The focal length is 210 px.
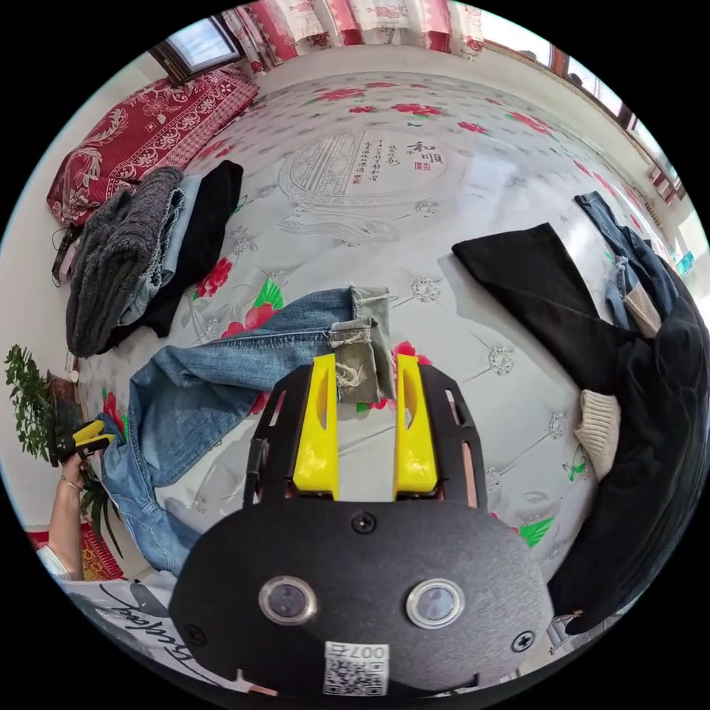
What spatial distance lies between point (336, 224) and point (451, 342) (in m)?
0.307

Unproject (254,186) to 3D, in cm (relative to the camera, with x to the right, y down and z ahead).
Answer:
(-29.5, -50.7, 42.9)

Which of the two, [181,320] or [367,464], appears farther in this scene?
[181,320]

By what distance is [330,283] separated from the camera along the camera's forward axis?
33.8 cm

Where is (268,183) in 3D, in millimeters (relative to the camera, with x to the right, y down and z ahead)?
(-241, -490, 419)

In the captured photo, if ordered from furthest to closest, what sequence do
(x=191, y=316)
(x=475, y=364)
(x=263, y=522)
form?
(x=191, y=316) > (x=475, y=364) > (x=263, y=522)

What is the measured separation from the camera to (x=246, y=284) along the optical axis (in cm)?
37.1

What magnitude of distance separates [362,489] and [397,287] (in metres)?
0.322

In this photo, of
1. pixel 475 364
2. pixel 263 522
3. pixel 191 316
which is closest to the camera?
pixel 263 522

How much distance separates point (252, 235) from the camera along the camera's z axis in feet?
1.282

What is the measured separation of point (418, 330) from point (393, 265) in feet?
0.391

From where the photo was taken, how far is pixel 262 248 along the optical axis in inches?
14.87

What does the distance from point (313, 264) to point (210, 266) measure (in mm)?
274

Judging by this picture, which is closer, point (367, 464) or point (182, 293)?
point (367, 464)

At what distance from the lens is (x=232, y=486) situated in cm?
31.8

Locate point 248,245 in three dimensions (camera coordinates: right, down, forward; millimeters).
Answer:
(-240, -260, 388)

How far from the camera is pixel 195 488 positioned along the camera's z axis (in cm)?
32.9

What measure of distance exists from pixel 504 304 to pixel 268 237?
0.476 m

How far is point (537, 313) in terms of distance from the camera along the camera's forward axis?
10.07 inches

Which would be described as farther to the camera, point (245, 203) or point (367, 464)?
point (245, 203)

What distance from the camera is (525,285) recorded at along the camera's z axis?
0.261m

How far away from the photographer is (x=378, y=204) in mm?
350

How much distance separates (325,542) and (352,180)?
570 mm
